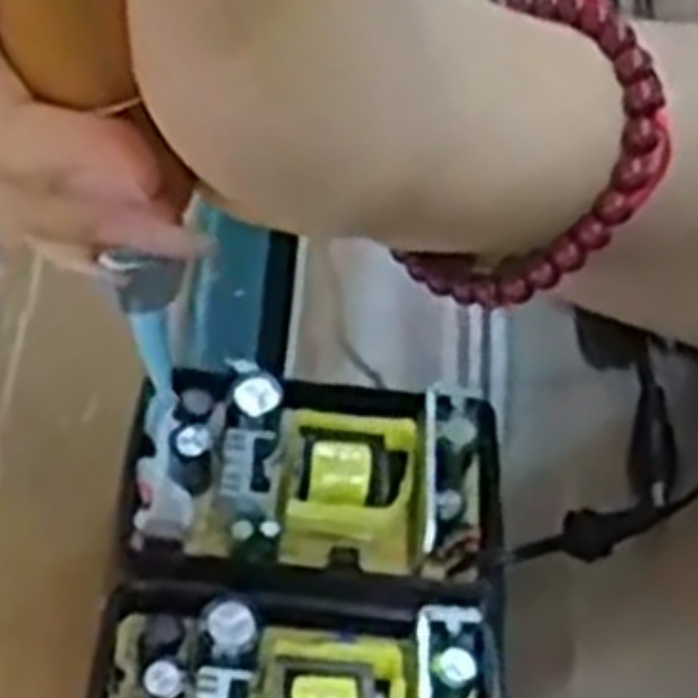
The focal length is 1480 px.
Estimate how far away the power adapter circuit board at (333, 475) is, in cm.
32.7
